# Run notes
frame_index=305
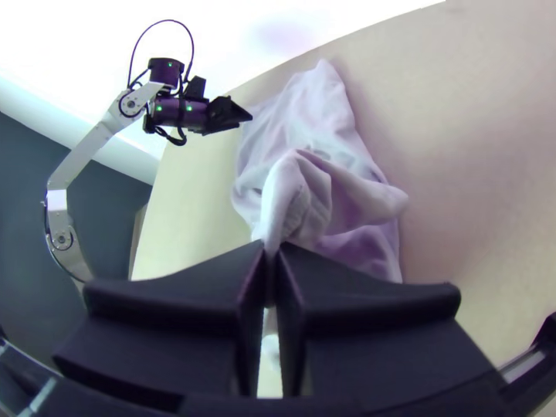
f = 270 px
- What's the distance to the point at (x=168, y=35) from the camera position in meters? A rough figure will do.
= 0.50
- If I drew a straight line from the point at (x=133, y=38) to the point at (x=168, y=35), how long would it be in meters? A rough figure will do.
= 0.11
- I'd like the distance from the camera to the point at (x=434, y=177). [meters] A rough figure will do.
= 0.27
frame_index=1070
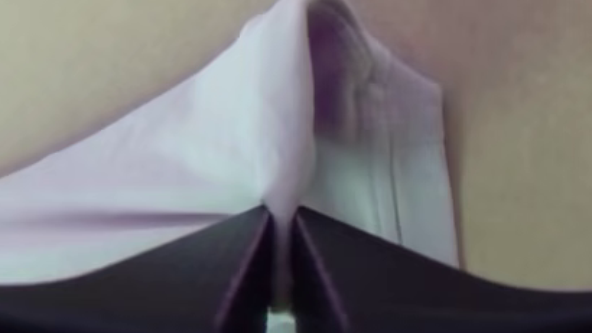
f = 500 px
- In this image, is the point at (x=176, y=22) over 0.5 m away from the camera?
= No.
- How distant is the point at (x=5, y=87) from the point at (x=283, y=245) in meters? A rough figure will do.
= 0.24
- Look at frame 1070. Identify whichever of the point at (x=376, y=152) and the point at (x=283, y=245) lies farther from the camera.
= point at (x=376, y=152)
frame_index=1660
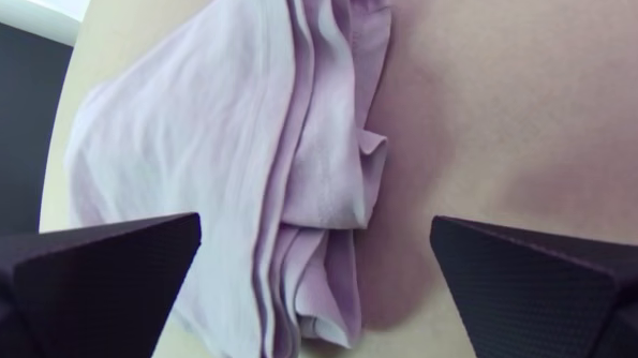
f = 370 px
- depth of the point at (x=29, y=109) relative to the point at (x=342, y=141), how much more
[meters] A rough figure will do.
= 1.13
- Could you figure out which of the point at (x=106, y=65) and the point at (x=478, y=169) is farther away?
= point at (x=106, y=65)
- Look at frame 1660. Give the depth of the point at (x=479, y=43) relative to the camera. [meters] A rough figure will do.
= 0.13
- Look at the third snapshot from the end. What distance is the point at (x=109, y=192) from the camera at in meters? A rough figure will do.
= 1.53
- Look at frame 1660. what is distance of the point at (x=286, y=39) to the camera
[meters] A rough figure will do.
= 0.13
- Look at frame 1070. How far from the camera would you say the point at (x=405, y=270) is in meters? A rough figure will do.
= 0.07
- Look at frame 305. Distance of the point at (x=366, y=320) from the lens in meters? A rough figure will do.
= 0.04
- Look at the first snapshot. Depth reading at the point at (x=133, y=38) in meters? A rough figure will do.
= 0.50
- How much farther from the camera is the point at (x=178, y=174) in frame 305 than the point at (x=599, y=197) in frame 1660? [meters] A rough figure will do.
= 0.61
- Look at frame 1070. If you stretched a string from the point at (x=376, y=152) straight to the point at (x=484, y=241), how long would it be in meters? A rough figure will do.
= 0.05
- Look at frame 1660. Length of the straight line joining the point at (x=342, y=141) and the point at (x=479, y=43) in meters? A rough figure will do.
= 0.07
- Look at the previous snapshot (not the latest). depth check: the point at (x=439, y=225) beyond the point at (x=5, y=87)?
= No.
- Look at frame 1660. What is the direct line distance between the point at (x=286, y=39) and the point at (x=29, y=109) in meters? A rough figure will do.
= 1.73
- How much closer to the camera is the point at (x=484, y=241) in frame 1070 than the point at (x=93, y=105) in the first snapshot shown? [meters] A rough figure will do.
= 0.65
